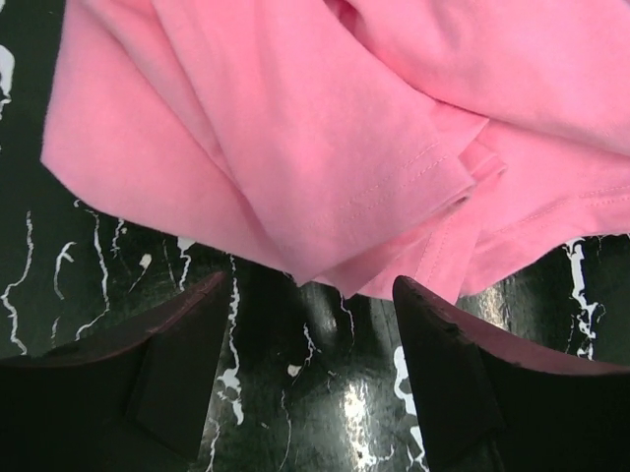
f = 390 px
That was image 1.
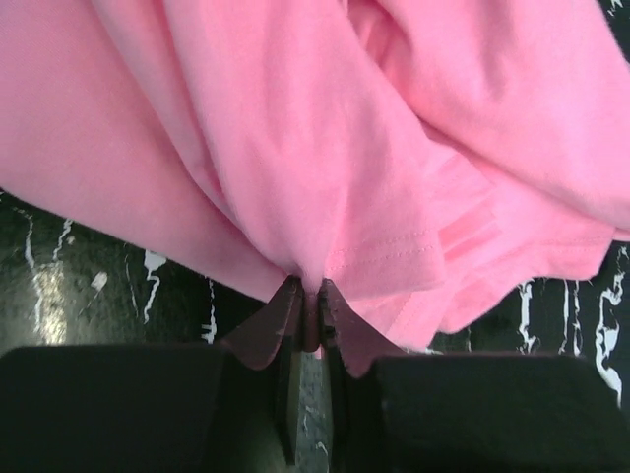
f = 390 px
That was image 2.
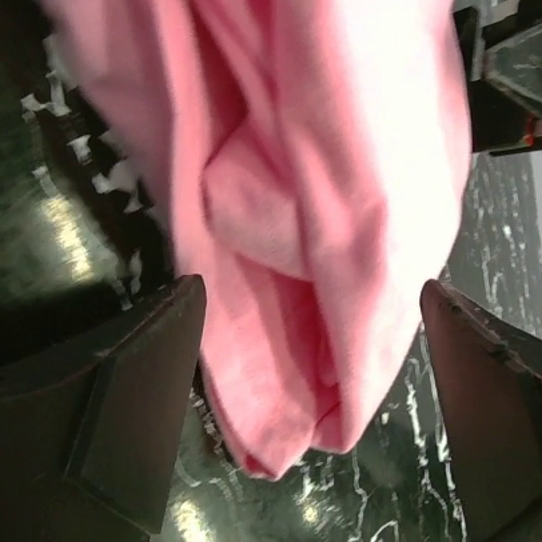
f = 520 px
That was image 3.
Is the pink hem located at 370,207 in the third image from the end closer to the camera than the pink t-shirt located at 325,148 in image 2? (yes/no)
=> no
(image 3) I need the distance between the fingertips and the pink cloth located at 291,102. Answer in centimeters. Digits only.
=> 5.4
